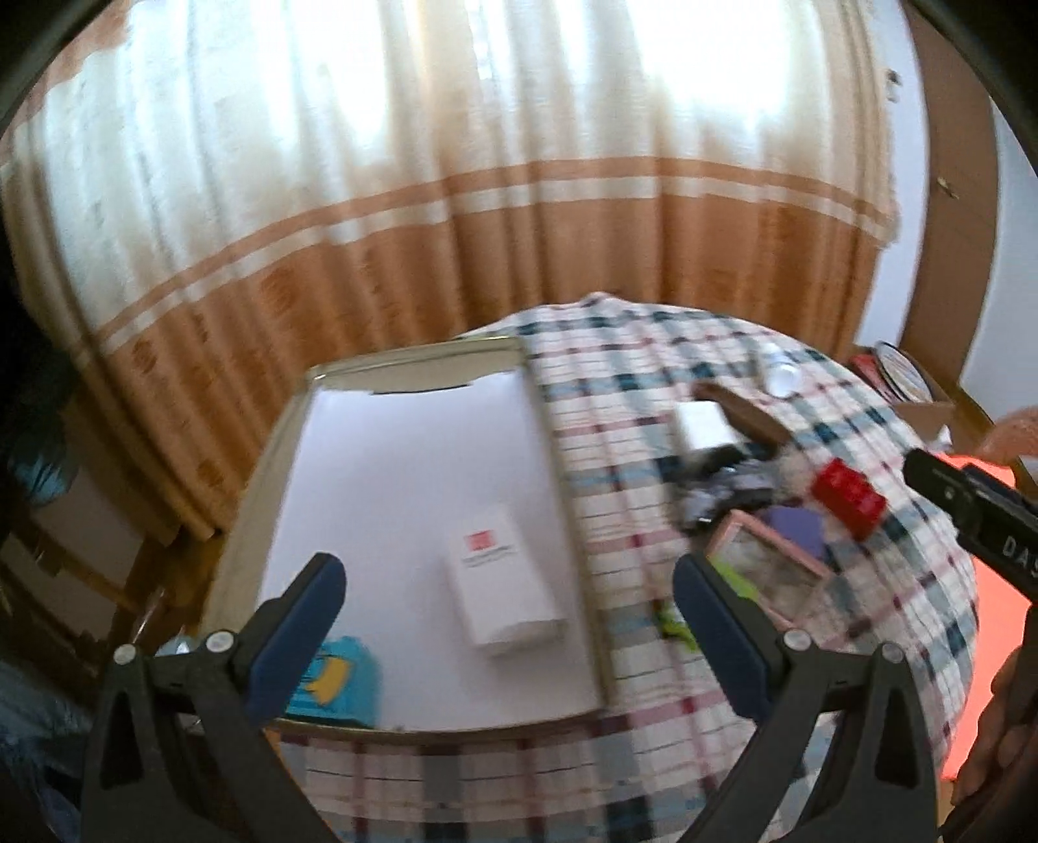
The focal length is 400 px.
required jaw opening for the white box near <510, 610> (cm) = 4.2
